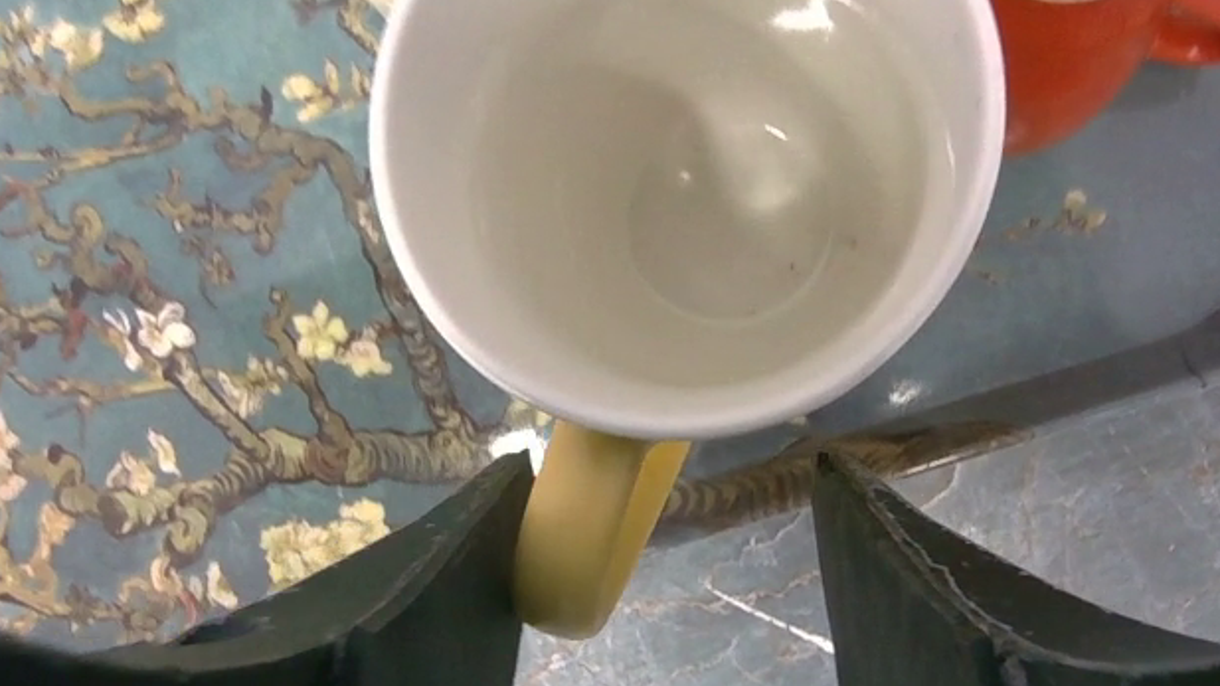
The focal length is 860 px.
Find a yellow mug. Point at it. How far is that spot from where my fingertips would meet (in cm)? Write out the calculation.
Where the fingertips would meet: pixel (672, 469), depth ≈ 15.0 cm
Yellow mug: pixel (689, 84), depth ≈ 13.4 cm
Ahead = object depth − fingertip depth = 13.4 − 15.0 = -1.6 cm
Right of the fingertips ≈ 0.3 cm
Down from the fingertips ≈ -6.2 cm
Straight-line distance = √(ahead² + right² + down²) = √((-1.6)² + 0.3² + (-6.2)²) = 6.4 cm
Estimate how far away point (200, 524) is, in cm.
23.2
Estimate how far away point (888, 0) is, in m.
0.109
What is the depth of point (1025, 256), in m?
0.200
